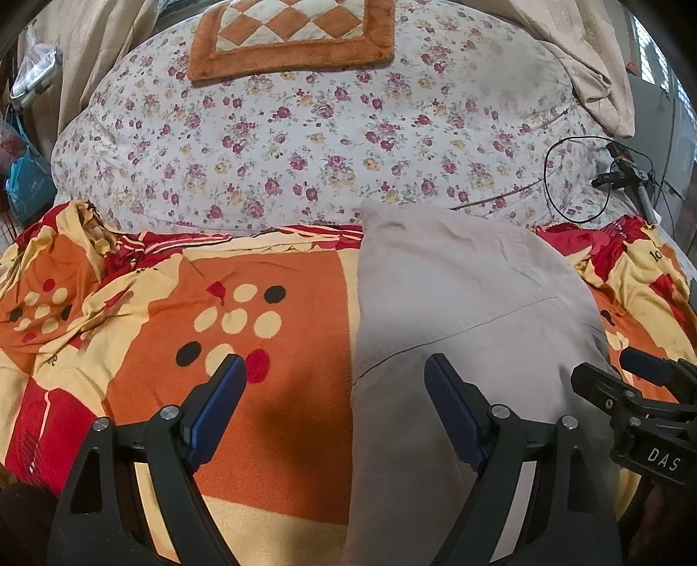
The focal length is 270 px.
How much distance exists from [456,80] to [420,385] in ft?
1.815

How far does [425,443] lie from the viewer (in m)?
0.113

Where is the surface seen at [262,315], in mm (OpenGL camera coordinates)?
(-77, -31, -274)

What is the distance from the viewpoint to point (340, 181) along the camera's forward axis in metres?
0.418

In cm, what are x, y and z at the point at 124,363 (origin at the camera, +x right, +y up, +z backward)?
(-22.8, -8.4, -21.4)

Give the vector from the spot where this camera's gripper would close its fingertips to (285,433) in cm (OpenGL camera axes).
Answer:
(-3.7, -7.5, -4.4)

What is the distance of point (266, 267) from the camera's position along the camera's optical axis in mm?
353

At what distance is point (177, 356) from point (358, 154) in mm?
396

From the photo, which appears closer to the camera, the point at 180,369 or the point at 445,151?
the point at 180,369

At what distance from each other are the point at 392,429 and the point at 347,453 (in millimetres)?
59

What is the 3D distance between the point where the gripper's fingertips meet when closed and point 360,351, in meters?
0.057

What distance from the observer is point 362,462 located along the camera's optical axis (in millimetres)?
121

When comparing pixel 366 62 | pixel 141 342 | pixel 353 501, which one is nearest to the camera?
pixel 353 501

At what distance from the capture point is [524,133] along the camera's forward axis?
40.8 centimetres

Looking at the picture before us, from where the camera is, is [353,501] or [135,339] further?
[135,339]

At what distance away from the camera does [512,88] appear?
0.366m

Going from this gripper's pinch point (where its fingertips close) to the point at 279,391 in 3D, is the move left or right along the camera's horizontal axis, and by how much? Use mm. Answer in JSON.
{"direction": "left", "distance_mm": 45}

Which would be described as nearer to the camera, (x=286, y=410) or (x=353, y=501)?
(x=353, y=501)

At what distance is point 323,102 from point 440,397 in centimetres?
49.1

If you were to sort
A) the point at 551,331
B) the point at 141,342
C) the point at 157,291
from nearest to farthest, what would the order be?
1. the point at 551,331
2. the point at 141,342
3. the point at 157,291

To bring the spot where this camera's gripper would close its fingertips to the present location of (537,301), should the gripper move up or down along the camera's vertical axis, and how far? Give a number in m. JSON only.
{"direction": "up", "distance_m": 0.023}

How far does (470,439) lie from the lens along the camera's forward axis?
0.065 meters

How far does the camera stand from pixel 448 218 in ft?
0.780

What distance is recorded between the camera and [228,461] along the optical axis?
0.155 metres

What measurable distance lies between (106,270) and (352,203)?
460mm

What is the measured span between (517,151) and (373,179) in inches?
12.89

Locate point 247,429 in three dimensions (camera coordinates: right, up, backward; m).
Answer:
(-0.067, -0.110, -0.176)
